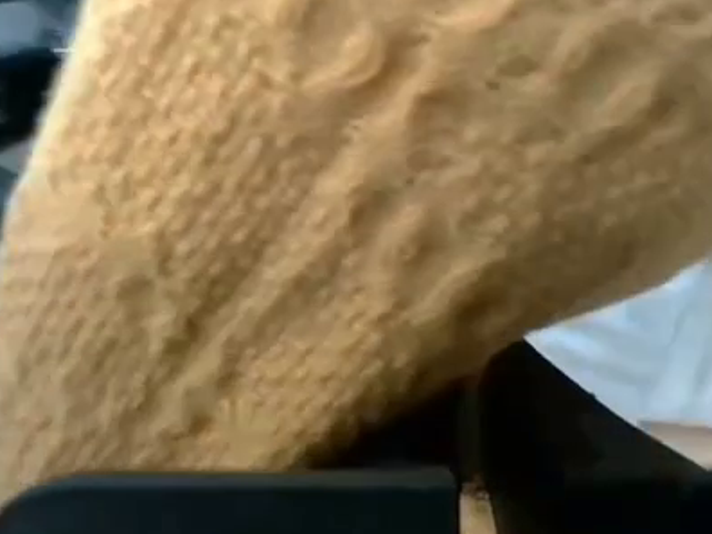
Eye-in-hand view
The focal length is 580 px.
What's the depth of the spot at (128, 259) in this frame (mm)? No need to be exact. 62
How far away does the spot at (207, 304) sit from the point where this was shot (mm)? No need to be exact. 63
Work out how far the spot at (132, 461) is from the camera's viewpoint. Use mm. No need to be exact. 68
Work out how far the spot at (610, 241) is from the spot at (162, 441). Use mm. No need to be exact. 54
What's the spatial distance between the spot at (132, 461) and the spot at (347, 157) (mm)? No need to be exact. 42
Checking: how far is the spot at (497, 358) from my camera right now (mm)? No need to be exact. 85
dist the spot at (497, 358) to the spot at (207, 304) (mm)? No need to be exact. 44
